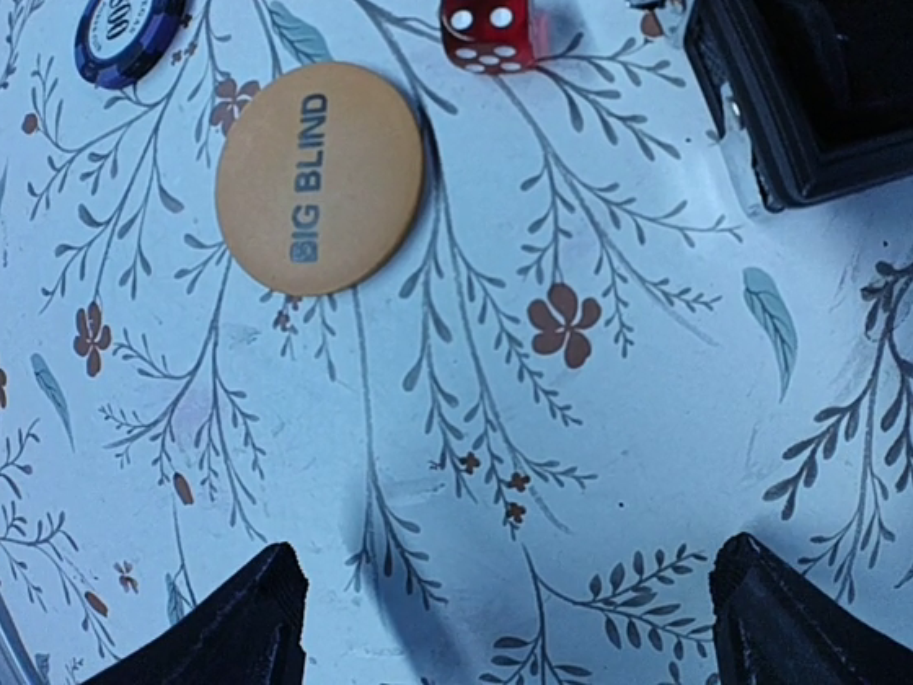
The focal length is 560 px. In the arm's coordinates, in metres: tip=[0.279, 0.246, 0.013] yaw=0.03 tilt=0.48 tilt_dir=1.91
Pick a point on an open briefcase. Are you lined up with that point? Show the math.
Open briefcase: pixel (890, 17)
Going straight down, the gripper lands at: (515, 555)
Offset right in the picture: about 0.079 m
Offset up in the picture: about 0.104 m
Picture right, in the arm's axes = (cos(yaw), sin(yaw)) = (cos(0.03), sin(0.03)) = (1.000, 0.030)
Picture up, in the arm's axes = (-sin(yaw), cos(yaw)) = (-0.030, 1.000)
Move = offset right * picture right + offset up * picture up = 0.079 * (1.000, 0.030) + 0.104 * (-0.030, 1.000) = (0.076, 0.106) m
Target = tip + move = (0.279, 0.246) + (0.076, 0.106) = (0.355, 0.352) m
Distance to move = sqrt(0.076^2 + 0.106^2) = 0.130 m
Lined up (within 0.02 m)? 0.130 >= 0.02, so no
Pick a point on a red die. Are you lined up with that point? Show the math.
Red die: pixel (486, 22)
Going straight down, the gripper lands at: (515, 555)
Offset right in the picture: about 0.000 m
Offset up in the picture: about 0.098 m
Picture right, in the arm's axes = (cos(yaw), sin(yaw)) = (cos(0.03), sin(0.03)) = (1.000, 0.030)
Picture up, in the arm's axes = (-sin(yaw), cos(yaw)) = (-0.030, 1.000)
Move = offset right * picture right + offset up * picture up = 0.000 * (1.000, 0.030) + 0.098 * (-0.030, 1.000) = (-0.003, 0.098) m
Target = tip + move = (0.279, 0.246) + (-0.003, 0.098) = (0.276, 0.344) m
Distance to move = sqrt((-0.003)^2 + 0.098^2) = 0.098 m
Lined up (within 0.02 m)? 0.098 >= 0.02, so no
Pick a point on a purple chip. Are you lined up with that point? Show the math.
Purple chip: pixel (132, 17)
Going straight down, the gripper lands at: (515, 555)
Offset right in the picture: about -0.097 m
Offset up in the picture: about 0.127 m
Picture right, in the arm's axes = (cos(yaw), sin(yaw)) = (cos(0.03), sin(0.03)) = (1.000, 0.030)
Picture up, in the arm's axes = (-sin(yaw), cos(yaw)) = (-0.030, 1.000)
Move = offset right * picture right + offset up * picture up = -0.097 * (1.000, 0.030) + 0.127 * (-0.030, 1.000) = (-0.101, 0.124) m
Target = tip + move = (0.279, 0.246) + (-0.101, 0.124) = (0.178, 0.370) m
Distance to move = sqrt((-0.101)^2 + 0.124^2) = 0.160 m
Lined up (within 0.02 m)? 0.160 >= 0.02, so no
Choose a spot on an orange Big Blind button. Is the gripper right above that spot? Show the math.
Orange Big Blind button: pixel (317, 176)
Going straight down, the gripper lands at: (515, 555)
Offset right in the picture: about -0.038 m
Offset up in the picture: about 0.076 m
Picture right, in the arm's axes = (cos(yaw), sin(yaw)) = (cos(0.03), sin(0.03)) = (1.000, 0.030)
Picture up, in the arm's axes = (-sin(yaw), cos(yaw)) = (-0.030, 1.000)
Move = offset right * picture right + offset up * picture up = -0.038 * (1.000, 0.030) + 0.076 * (-0.030, 1.000) = (-0.040, 0.075) m
Target = tip + move = (0.279, 0.246) + (-0.040, 0.075) = (0.239, 0.321) m
Distance to move = sqrt((-0.040)^2 + 0.075^2) = 0.085 m
Lined up (within 0.02 m)? 0.085 >= 0.02, so no
